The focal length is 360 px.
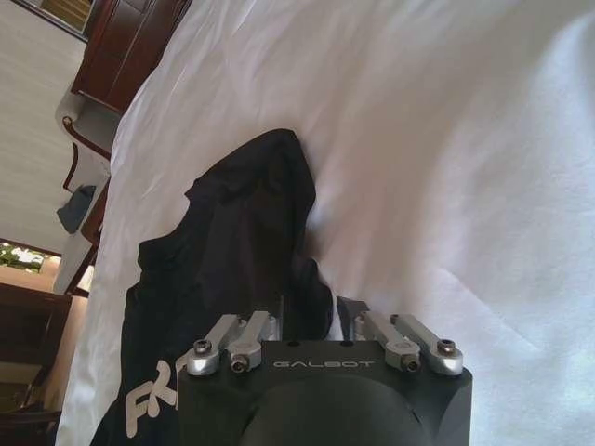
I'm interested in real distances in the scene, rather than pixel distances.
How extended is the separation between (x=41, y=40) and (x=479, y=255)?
3.62 meters

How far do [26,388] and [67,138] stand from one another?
10.011 ft

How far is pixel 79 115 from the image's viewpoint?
265.0cm

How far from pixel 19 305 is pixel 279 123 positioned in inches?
203.53

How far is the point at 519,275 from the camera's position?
0.512 ft

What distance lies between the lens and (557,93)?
0.16 meters

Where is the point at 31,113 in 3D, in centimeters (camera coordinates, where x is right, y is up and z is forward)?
(-226.0, 96.6, 311.2)

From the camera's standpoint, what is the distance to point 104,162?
2779mm

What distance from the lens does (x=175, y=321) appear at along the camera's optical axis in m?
0.40

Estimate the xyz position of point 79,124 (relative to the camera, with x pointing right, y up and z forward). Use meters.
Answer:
(-1.563, 0.737, 2.643)

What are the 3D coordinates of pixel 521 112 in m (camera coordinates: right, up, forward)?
(0.109, 0.054, 0.173)

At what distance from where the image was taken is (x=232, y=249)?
1.154 feet

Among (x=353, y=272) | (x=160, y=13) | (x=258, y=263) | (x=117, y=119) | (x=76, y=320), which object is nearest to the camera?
(x=353, y=272)

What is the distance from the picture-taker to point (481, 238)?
0.562ft

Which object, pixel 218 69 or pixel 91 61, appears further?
pixel 91 61

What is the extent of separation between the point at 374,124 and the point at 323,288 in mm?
129

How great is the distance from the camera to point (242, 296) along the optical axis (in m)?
0.33

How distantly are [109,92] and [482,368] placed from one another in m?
3.12

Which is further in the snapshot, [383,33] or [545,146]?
[383,33]

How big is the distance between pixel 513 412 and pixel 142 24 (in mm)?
2979

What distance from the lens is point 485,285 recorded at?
0.17m

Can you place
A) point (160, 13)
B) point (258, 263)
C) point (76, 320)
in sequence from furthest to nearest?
point (76, 320) → point (160, 13) → point (258, 263)
